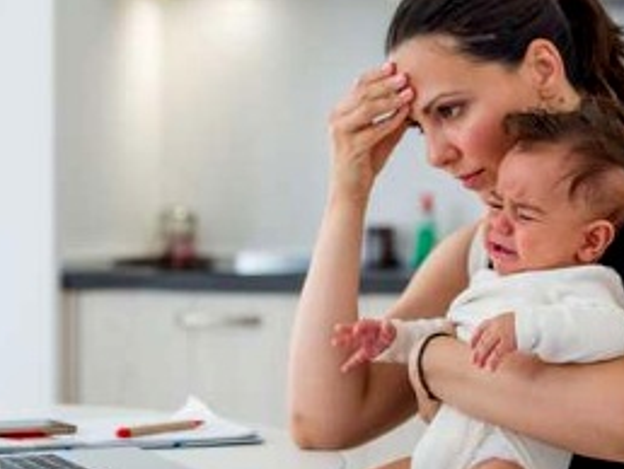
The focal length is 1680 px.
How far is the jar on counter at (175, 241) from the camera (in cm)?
394.9
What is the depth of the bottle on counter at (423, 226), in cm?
380.7
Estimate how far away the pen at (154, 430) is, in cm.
201.8
